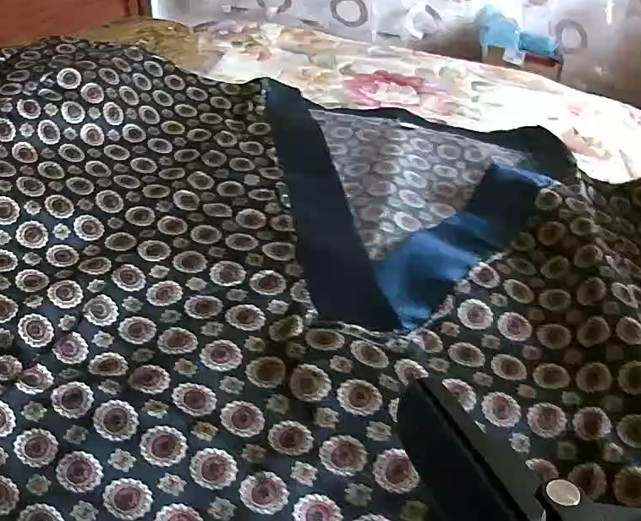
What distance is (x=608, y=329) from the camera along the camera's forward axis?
223 mm

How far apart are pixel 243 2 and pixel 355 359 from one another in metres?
2.110

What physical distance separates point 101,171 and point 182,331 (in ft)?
0.443

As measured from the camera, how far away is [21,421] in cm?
16.8

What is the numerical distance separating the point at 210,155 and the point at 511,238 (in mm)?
193

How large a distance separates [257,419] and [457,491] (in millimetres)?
107

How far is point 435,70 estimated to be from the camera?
1246 millimetres

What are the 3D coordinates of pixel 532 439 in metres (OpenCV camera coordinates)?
(0.086, 0.068, 0.184)

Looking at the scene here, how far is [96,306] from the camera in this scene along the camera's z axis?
222mm

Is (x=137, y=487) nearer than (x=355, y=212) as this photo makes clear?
Yes

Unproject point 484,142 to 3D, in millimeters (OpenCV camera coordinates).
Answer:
(126, -84, 375)

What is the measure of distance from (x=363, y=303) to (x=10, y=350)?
15.6cm

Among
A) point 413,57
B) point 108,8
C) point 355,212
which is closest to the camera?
point 355,212

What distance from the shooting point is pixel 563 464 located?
174mm

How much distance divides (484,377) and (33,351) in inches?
7.42

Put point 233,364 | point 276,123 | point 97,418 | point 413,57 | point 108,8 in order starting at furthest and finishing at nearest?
point 413,57 → point 108,8 → point 276,123 → point 233,364 → point 97,418

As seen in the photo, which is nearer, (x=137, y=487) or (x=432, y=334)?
(x=137, y=487)

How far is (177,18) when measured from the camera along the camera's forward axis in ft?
6.888

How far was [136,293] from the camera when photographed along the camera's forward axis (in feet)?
0.765

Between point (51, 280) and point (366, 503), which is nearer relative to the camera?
point (366, 503)

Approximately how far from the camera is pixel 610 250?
0.899ft

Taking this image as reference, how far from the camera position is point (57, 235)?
0.249 metres

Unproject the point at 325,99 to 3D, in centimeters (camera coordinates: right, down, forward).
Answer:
(2.0, -32.4, 104.1)
